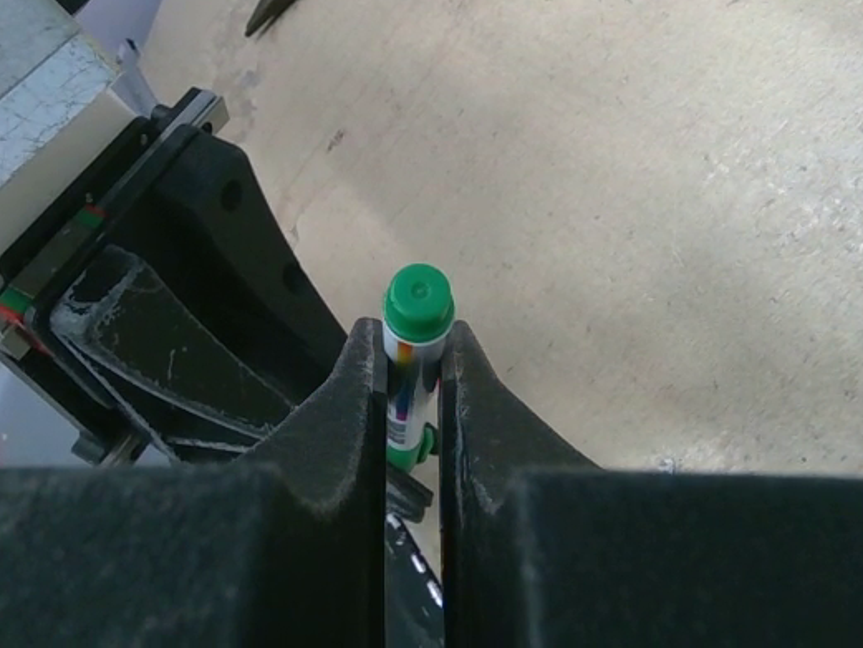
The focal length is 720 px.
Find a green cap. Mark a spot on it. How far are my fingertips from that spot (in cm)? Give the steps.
Where the fingertips would meet: pixel (414, 387), depth ≈ 14.8 cm
Green cap: pixel (418, 309), depth ≈ 11.2 cm
Forward = object depth − fingertip depth = 11.2 − 14.8 = -3.6 cm
Right of the fingertips ≈ 0.1 cm
Down from the fingertips ≈ -1.9 cm
Distance = √(forward² + right² + down²) = √((-3.6)² + 0.1² + (-1.9)²) = 4.1 cm
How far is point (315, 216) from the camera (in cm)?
37.0
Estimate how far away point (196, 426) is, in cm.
19.5
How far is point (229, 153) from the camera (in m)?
0.170
